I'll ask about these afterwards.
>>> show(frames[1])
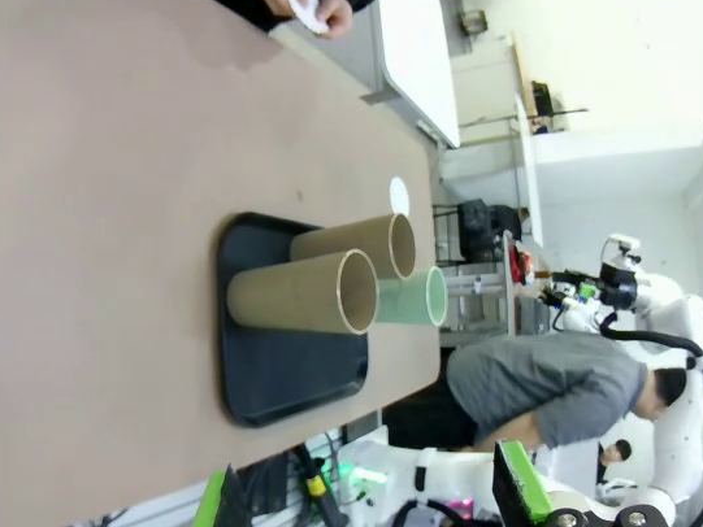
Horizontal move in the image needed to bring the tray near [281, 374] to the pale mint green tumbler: right.
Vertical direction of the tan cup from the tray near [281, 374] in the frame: up
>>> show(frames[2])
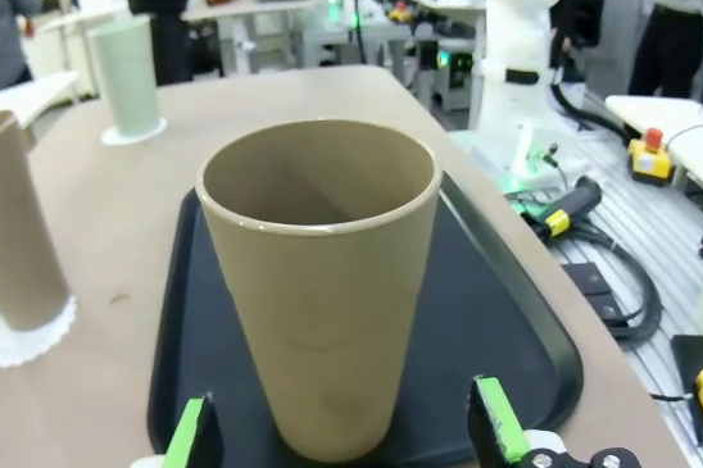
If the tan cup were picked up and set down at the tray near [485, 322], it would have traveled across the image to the right.
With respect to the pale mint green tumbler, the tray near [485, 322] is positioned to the right in the frame.
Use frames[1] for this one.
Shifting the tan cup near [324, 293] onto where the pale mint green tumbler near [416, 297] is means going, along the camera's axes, 0.119 m to the right, 0.009 m down and 0.197 m forward.
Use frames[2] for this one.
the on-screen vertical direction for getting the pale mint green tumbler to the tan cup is down
